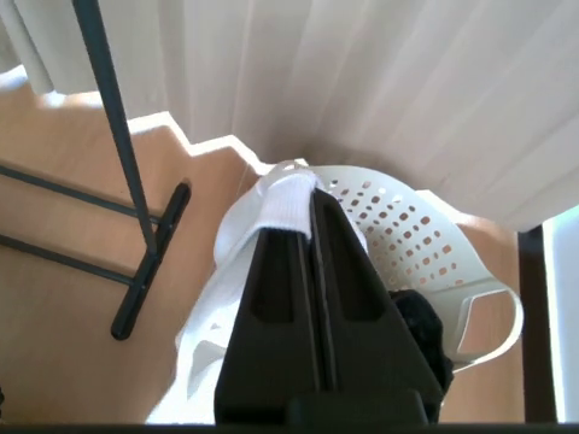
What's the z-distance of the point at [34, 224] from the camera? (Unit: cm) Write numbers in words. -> Ninety-one centimetres
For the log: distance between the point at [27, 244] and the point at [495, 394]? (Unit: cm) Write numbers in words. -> One hundred seventeen centimetres
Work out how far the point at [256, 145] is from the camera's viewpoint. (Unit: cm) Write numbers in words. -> One hundred ten centimetres
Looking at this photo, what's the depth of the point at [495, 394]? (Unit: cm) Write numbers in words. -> Ninety-seven centimetres
